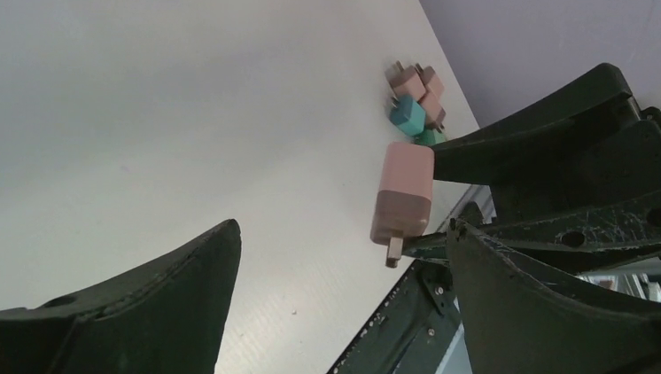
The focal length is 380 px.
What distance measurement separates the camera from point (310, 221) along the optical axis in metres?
0.404

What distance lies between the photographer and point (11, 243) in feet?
0.815

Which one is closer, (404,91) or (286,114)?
(286,114)

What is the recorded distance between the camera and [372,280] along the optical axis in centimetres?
44.4

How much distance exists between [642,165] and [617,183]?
0.045 ft

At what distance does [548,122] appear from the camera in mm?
195

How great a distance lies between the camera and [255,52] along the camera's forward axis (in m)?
0.405

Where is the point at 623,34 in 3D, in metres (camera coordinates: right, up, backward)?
(0.452, 0.236, -0.560)

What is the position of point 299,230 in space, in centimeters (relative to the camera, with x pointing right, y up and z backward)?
(-3.1, -4.5, -39.2)

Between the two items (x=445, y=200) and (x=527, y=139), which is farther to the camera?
(x=445, y=200)

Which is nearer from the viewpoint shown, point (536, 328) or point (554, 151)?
point (536, 328)

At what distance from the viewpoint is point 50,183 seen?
0.268 metres

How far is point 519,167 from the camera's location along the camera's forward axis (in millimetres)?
227

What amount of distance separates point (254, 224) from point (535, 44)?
1.907 ft

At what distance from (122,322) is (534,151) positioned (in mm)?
216

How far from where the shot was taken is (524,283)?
0.082m

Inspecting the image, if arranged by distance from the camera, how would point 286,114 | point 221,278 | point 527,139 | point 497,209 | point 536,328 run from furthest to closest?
point 286,114 > point 497,209 > point 527,139 > point 221,278 > point 536,328

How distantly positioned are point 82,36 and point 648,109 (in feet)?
1.244

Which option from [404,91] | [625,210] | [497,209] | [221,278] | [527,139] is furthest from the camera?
[404,91]

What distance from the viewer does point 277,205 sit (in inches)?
15.06

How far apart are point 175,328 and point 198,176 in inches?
10.17

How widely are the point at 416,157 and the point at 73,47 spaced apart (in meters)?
0.275

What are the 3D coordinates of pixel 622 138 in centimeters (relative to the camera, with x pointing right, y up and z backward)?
(14.4, 2.4, -18.0)
